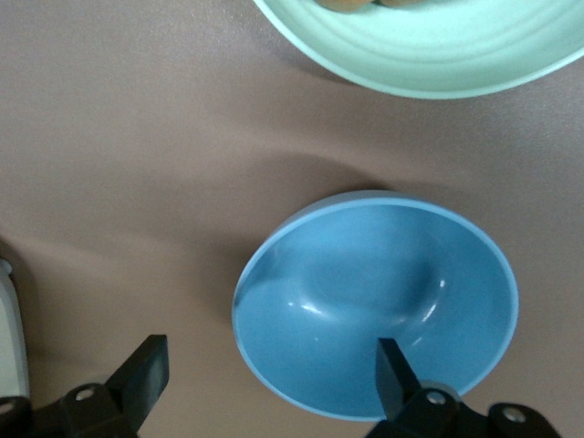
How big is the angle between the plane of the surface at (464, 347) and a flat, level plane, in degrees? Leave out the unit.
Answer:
67
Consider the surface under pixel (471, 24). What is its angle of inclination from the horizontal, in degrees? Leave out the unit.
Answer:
5
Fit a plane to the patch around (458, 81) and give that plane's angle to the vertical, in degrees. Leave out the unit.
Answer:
33
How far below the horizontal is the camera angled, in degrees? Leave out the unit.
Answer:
66
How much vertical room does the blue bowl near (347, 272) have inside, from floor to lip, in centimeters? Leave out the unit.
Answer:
5.2
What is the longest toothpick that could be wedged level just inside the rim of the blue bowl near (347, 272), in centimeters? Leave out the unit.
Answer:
12.8
